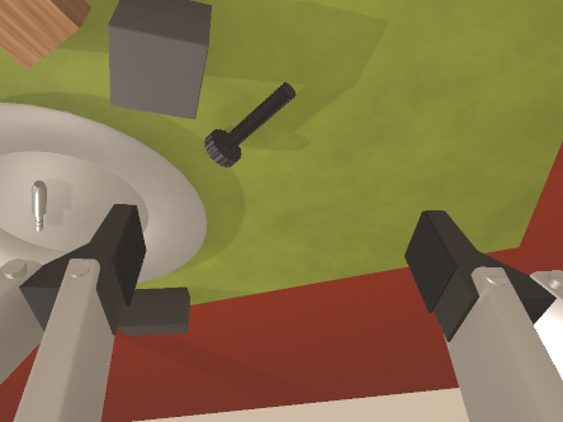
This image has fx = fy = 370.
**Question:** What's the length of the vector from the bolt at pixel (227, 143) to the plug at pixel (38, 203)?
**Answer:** 177 millimetres

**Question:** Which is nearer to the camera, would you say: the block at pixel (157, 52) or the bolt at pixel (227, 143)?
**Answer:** the block

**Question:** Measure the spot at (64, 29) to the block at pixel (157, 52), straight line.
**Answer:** 55 millimetres

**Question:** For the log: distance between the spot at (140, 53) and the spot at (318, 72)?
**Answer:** 120 millimetres

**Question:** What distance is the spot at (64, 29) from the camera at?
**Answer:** 172 millimetres

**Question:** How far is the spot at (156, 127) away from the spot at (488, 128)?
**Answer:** 256 millimetres

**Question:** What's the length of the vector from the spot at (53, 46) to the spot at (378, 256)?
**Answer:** 383 millimetres

